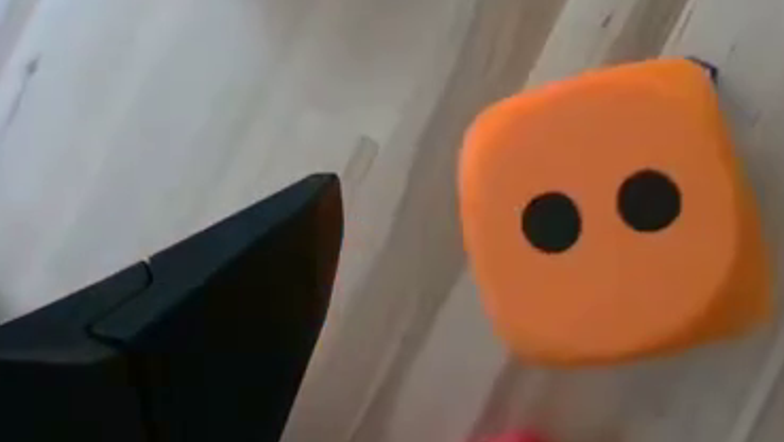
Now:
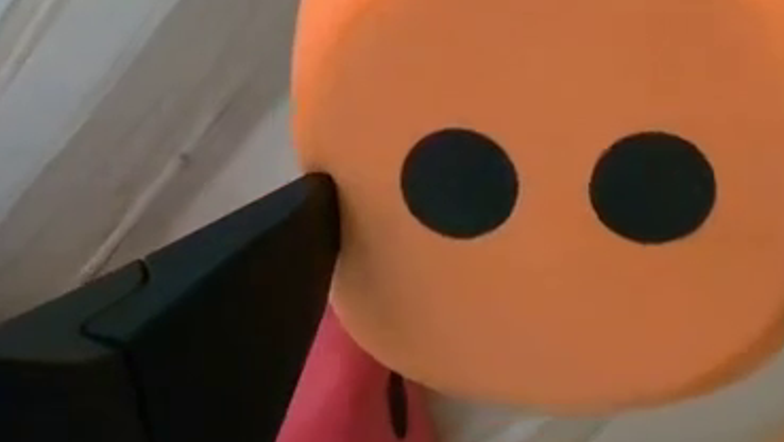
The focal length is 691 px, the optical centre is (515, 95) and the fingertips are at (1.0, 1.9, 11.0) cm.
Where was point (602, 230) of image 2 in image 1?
[628, 229]
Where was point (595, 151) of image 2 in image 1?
[616, 187]
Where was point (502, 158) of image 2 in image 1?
[571, 203]
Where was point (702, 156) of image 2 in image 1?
[669, 176]
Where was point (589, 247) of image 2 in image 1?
[623, 241]
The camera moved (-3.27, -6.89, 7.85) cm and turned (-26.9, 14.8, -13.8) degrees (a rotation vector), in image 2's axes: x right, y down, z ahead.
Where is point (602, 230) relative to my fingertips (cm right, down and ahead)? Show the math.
In image 1: (628, 229)
Lens distortion: small
Corrected for the turn = (628, 229) rotated by (26.9, -14.8, 13.8) degrees = (452, -99)
Parallax in y = -99 - 230 = -329 px
Pixels from centre = -99 - 95 = -194 px
Depth = (focal length * move down - pixels from centre * move ahead) / parallax = (691 * (-6.89) - (-194) * 7.85) / (-329) = (-4760.99 - (-1522.9)) / (-329) = -3238.09 / (-329) = 9.8 cm
Right of the camera = (x - centre x) * depth / focal length = (602 - 515) * 9.8 / 691 = 1.2 cm
Down from the camera = (y - centre y) * depth / focal length = (230 - 95) * 9.8 / 691 = 1.9 cm
From the fingertips = (right, down, depth) - fingertips = (1.2, 1.9, 9.8) - (1.0, 1.9, 11.0) = (0.2, 0.0, -1.2) cm
Between the fingers? yes
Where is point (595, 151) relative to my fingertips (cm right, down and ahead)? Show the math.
In image 1: (616, 187)
Lens distortion: small
Corrected for the turn = (616, 187) rotated by (26.9, -14.8, 13.8) degrees = (450, -145)
Parallax in y = -145 - 151 = -296 px
Pixels from centre = -145 - 95 = -240 px
Depth = (focal length * move down - pixels from centre * move ahead) / parallax = (691 * (-6.89) - (-240) * 7.85) / (-296) = (-4760.99 - (-1884)) / (-296) = -2876.99 / (-296) = 9.7 cm
Right of the camera = (x - centre x) * depth / focal length = (595 - 515) * 9.7 / 691 = 1.1 cm
Down from the camera = (y - centre y) * depth / focal length = (151 - 95) * 9.7 / 691 = 0.8 cm
From the fingertips = (right, down, depth) - fingertips = (1.1, 0.8, 9.7) - (1.0, 1.9, 11.0) = (0.1, -1.1, -1.3) cm
Between the fingers? maybe
